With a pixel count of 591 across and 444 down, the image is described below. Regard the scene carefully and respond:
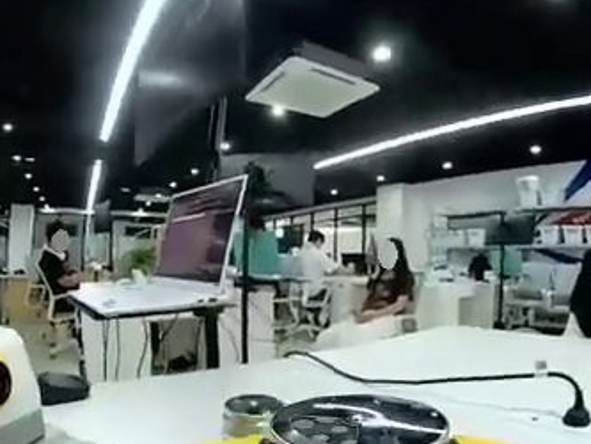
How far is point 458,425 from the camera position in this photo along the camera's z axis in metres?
0.411

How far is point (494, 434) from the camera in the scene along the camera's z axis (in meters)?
0.373

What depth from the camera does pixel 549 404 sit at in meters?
0.473

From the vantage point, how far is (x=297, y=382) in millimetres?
577

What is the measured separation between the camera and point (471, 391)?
55.8 cm
